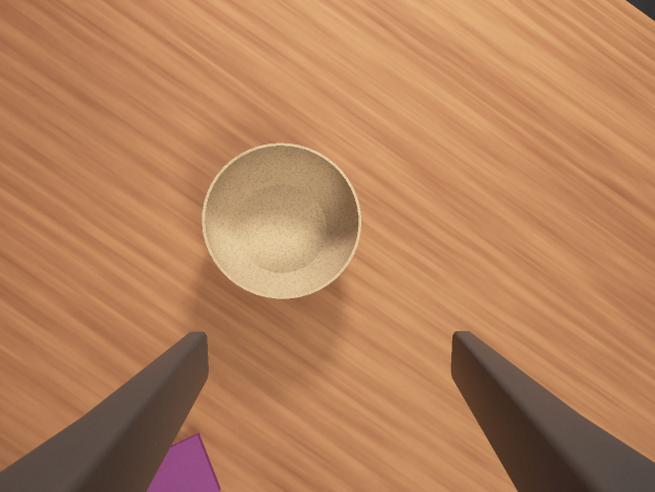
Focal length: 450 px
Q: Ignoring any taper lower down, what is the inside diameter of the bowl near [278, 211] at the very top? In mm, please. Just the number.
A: 84
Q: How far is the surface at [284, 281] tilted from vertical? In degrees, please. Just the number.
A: 46
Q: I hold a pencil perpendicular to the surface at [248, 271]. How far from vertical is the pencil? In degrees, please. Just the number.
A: 45
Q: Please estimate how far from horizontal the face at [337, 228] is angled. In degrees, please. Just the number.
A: 45
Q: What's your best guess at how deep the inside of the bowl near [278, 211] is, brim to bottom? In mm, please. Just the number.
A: 27
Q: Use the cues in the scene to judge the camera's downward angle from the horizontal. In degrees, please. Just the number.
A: 79
